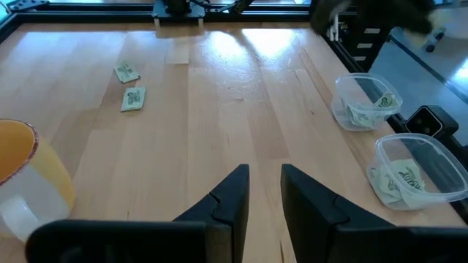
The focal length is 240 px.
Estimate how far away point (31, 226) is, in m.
0.182
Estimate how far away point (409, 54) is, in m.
2.169
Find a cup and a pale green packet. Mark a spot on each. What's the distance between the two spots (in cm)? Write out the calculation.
Cup: pixel (36, 185), depth ≈ 19.9 cm
Pale green packet: pixel (134, 96), depth ≈ 40.0 cm
Gap across the image ≈ 10.8 cm
Depth gap = 40.0 − 19.9 = 20.1 cm
Distance = √(gap across the image² + depth gap²) = √(10.8² + 20.1²) = 22.8 cm
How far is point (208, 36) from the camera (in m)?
0.557
